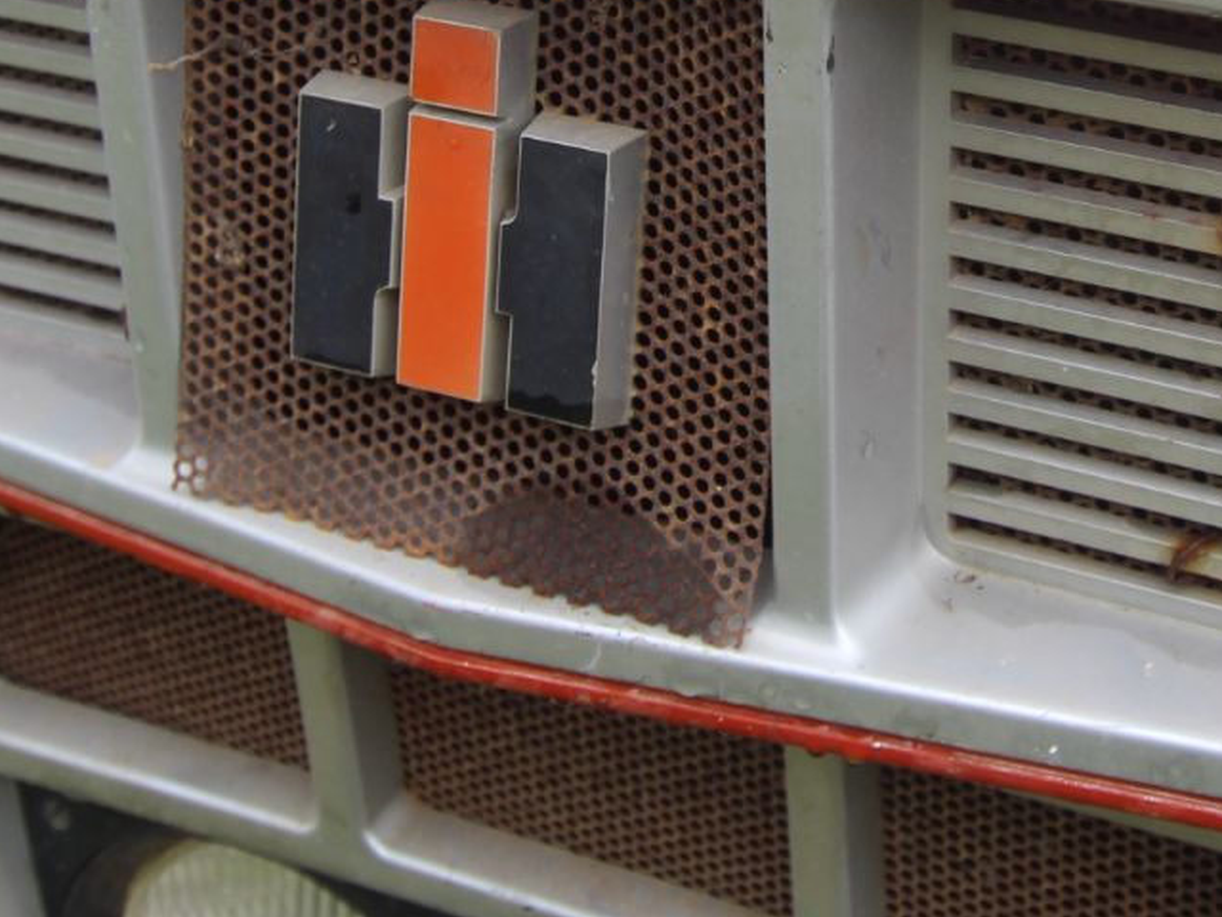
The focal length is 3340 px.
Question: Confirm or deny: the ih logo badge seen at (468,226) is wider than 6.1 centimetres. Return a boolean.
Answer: true

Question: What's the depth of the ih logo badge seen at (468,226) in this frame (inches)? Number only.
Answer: 34.4

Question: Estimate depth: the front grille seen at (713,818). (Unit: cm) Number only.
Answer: 99.3

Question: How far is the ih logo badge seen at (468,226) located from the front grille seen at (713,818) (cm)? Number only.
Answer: 22.8

